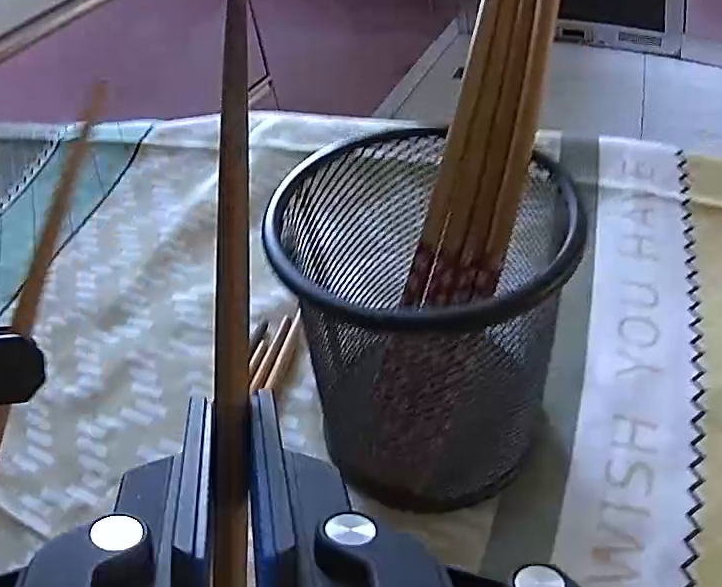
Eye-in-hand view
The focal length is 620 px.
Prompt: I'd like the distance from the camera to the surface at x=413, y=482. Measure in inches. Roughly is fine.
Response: around 8in

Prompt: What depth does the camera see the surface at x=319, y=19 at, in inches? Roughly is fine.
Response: around 53in

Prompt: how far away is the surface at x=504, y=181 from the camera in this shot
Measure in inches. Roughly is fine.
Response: around 7in

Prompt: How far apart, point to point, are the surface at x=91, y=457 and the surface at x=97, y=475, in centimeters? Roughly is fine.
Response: around 1cm

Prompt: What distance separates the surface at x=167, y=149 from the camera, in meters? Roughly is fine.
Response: around 0.38m

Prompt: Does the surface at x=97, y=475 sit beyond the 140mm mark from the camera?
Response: yes

